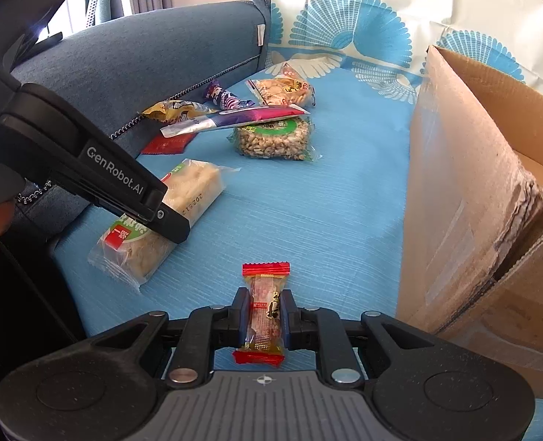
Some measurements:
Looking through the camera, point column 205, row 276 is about 183 millimetres away.
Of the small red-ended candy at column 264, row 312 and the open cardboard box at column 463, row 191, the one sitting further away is the small red-ended candy.
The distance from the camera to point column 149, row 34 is 266 millimetres.
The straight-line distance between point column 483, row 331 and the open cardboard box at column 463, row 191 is 60 millimetres.
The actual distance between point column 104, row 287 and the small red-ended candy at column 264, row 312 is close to 127 millimetres.
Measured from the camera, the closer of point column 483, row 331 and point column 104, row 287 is point column 483, row 331.
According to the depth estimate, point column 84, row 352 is 55 millimetres from the camera.
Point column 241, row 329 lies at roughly 92 millimetres from the camera.
